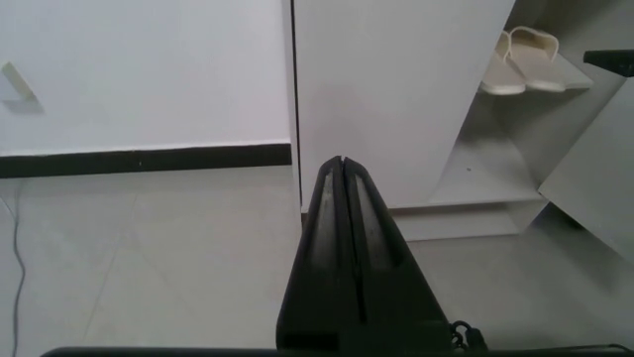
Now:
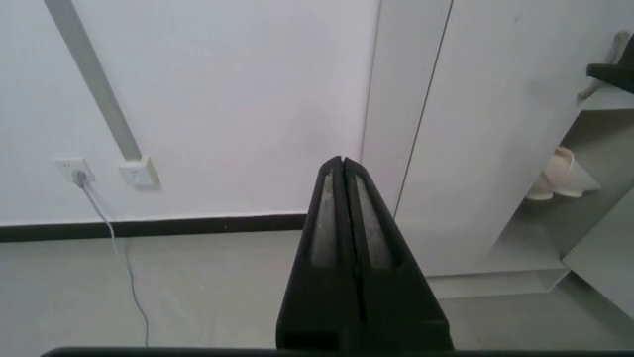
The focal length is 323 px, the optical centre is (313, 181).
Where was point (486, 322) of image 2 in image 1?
[445, 271]
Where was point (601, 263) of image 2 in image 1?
[586, 184]
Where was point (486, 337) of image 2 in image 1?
[444, 288]
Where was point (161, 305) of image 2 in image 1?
[46, 254]
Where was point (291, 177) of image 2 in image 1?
[201, 93]
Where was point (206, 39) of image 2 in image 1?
out of view
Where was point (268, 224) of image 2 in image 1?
[187, 160]
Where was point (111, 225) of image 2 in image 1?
out of view
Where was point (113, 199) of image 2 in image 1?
out of view
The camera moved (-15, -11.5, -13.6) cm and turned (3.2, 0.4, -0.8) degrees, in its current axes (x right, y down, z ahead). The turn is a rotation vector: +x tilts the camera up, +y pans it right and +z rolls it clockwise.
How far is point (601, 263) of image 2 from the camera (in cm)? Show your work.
Match in image 1: (586, 184)
Lens distortion: too large to triangulate
Depth ≈ 57.8 cm
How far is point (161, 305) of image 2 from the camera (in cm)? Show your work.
Match in image 1: (46, 254)
Lens distortion: small
Without the rotation = (46, 254) rotated by (-3.2, -0.4, 0.8) degrees = (37, 270)
Parallax in x = 37 - 161 = -124 px
Pixels from centre = 37 - 313 = -276 px
Depth = (focal length × move right - pixels from centre × move ahead) / parallax = (323 × (-15) - (-276) × (-13.6)) / (-124) = (-4845 - 3753.6) / (-124) = -8598.6 / (-124) = 69.3 cm
